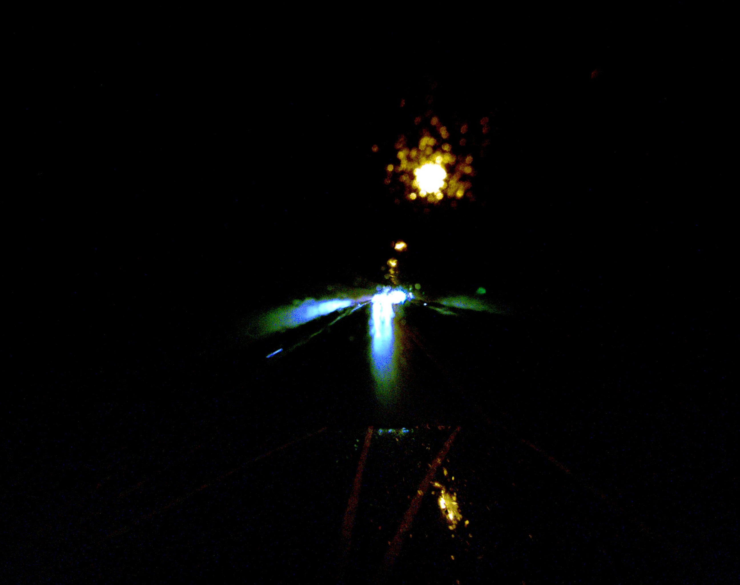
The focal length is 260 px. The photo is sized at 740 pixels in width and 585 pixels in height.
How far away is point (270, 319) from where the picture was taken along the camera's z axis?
9048 millimetres

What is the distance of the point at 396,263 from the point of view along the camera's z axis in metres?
30.7

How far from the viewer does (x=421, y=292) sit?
151 feet

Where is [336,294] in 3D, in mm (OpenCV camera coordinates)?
(-3165, -84, 23552)

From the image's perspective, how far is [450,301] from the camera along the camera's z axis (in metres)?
23.8

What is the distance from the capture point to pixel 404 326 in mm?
12437

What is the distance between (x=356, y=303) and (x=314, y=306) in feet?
69.6

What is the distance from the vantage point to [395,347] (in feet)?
26.1

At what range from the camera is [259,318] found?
838 centimetres

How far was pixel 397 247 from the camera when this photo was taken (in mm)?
19509

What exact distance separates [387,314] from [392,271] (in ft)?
78.7

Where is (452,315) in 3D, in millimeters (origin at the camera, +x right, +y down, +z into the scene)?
(5375, 1348, 17310)

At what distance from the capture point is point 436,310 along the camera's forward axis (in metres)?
22.5

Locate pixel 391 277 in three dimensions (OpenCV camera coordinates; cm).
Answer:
(464, -400, 5930)
